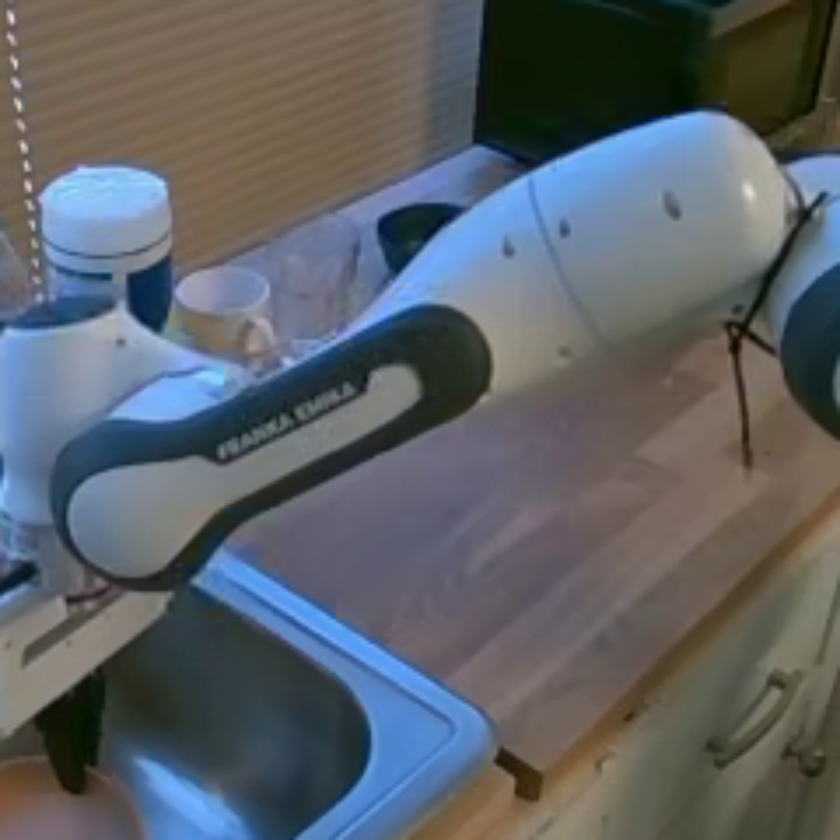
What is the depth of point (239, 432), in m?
0.75
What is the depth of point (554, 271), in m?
0.73
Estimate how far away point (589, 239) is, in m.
0.72
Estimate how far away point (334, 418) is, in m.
0.74
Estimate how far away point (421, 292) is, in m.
0.74
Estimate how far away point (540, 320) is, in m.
0.74
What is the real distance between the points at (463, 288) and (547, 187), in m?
0.07
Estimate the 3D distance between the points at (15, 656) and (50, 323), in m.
0.21
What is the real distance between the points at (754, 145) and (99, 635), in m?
0.52
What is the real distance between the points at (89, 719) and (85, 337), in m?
0.29
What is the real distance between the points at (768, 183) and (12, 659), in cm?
51.5
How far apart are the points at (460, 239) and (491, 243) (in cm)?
1.9
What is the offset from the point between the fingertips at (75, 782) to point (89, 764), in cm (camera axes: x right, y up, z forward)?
1.1, 1.5, -0.9
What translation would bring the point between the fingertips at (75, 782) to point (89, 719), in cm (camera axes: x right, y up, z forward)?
1.2, 5.0, -2.0
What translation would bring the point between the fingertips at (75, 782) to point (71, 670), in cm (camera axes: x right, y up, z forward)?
0.4, 9.3, -6.3
